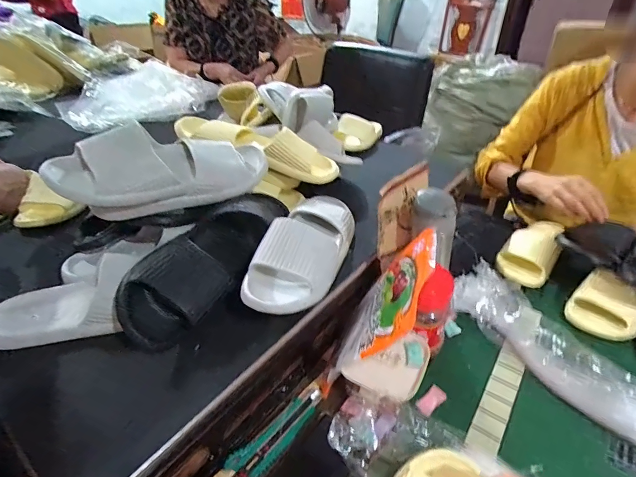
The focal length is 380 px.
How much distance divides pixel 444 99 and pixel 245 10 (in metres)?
1.106

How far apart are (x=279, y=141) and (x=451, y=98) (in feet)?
5.294

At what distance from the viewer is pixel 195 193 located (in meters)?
0.606

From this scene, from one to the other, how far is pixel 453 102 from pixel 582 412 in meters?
1.798

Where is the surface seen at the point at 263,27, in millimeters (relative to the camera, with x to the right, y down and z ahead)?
(-235, -917, 1634)

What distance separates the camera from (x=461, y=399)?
53.8 cm

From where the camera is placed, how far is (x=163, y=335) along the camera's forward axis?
0.497m

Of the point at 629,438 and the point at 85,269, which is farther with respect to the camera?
the point at 85,269

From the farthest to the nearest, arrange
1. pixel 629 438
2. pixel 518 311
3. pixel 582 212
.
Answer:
1. pixel 582 212
2. pixel 518 311
3. pixel 629 438

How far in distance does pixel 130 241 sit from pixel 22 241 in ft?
0.782

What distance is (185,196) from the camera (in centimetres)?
59.3

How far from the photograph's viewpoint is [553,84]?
846 mm

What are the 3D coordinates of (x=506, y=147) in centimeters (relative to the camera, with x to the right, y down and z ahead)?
(46.0, -22.3, 92.4)

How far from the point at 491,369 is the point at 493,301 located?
116 millimetres

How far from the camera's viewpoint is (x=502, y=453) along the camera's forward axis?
47.9 cm

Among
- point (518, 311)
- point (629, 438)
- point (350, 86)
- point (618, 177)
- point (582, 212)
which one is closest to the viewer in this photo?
point (629, 438)

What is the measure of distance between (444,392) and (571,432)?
6.42 inches

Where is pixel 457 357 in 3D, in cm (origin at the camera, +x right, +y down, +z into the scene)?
(22.0, 18.8, 59.4)

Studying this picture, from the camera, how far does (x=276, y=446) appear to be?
482mm

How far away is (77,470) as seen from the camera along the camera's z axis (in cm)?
39.5

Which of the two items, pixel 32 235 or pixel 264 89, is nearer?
pixel 32 235

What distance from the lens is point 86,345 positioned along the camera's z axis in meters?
0.501

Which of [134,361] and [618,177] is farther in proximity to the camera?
[618,177]
